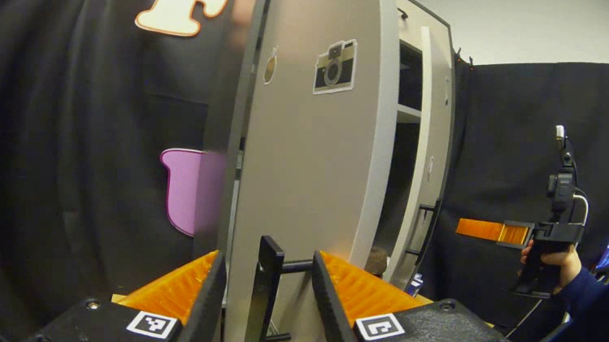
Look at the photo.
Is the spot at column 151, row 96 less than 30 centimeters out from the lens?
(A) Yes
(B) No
(B)
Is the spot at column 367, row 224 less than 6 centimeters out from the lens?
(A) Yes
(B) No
(B)
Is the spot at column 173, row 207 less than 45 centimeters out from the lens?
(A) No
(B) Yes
(A)
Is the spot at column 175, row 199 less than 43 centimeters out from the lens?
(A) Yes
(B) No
(B)
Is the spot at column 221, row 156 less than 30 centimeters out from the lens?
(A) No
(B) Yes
(A)
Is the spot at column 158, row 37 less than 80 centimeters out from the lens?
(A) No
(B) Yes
(B)
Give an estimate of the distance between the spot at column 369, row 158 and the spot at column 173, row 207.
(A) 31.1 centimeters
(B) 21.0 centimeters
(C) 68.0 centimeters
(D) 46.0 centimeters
(C)
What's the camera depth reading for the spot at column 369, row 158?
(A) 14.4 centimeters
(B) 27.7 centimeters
(A)
